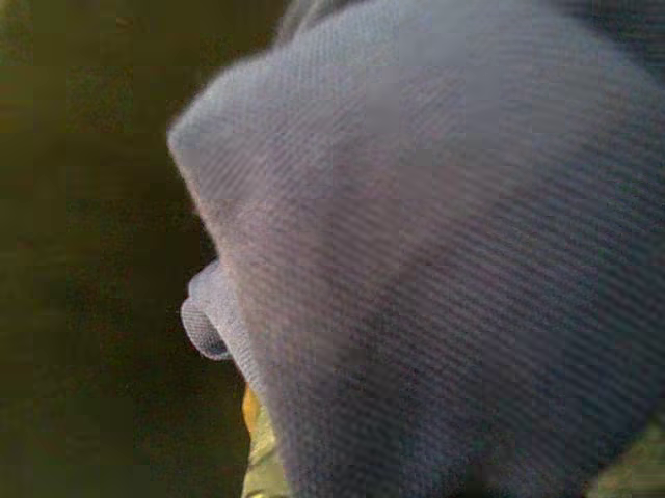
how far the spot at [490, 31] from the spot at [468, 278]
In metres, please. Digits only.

0.04

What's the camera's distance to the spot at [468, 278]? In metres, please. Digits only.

0.06

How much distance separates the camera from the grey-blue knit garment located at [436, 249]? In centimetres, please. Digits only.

6

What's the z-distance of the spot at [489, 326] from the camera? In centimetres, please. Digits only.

6

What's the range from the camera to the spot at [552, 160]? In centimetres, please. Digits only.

6

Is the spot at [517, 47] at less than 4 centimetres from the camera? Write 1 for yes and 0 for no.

0

